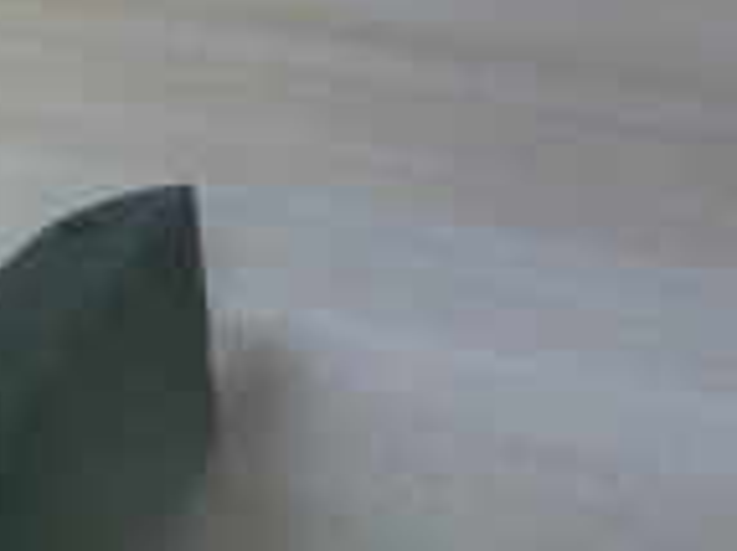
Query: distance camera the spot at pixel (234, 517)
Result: Approximately 11 cm.
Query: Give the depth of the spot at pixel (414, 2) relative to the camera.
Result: Approximately 13 cm.
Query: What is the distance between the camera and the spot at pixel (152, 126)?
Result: Approximately 12 cm.
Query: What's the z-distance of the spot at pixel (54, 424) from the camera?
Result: Approximately 7 cm.
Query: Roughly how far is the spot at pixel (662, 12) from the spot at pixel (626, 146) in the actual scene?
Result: Approximately 2 cm.
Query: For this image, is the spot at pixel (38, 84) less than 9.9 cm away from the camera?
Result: No.
